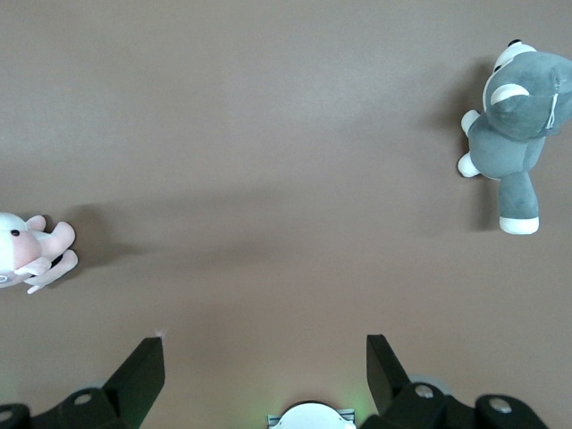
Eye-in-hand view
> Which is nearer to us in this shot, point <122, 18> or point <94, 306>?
point <122, 18>
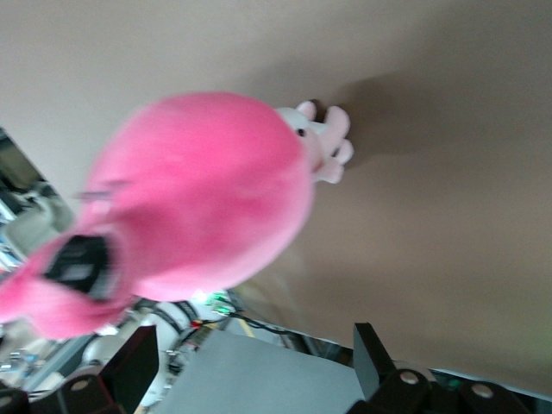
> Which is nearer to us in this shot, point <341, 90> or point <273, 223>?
point <273, 223>
